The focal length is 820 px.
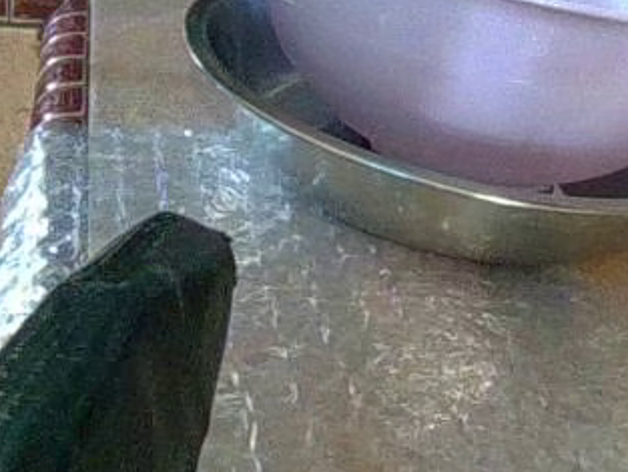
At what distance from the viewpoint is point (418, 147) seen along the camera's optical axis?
0.194m

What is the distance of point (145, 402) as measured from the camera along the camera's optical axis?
0.074m

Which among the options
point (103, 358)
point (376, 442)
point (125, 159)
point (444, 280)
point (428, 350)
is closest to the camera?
point (103, 358)

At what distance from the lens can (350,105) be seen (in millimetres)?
199

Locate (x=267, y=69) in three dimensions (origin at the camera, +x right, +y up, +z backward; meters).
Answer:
(-0.013, 0.049, -0.238)

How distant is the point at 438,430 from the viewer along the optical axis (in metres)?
0.156

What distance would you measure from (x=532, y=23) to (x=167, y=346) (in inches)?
4.39

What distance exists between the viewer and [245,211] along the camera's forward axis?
0.213 m

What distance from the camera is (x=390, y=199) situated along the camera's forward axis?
0.600ft

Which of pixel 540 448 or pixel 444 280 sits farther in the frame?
pixel 444 280

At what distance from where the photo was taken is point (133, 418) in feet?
0.236

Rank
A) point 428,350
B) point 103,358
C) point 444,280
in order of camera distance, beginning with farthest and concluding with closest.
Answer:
point 444,280
point 428,350
point 103,358

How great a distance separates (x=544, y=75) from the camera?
16.9cm

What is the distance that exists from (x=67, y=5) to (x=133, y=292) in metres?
0.272

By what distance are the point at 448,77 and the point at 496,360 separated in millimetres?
64

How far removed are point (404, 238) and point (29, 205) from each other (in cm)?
9.0

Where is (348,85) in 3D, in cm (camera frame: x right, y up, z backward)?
(0.9, 3.6, -19.1)

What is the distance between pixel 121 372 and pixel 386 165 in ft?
0.362

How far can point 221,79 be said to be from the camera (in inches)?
7.38

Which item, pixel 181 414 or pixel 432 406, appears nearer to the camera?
pixel 181 414

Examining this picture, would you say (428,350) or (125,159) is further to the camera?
(125,159)

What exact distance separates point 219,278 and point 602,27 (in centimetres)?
10.4

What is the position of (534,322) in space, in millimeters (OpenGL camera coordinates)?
(52, -20, -184)
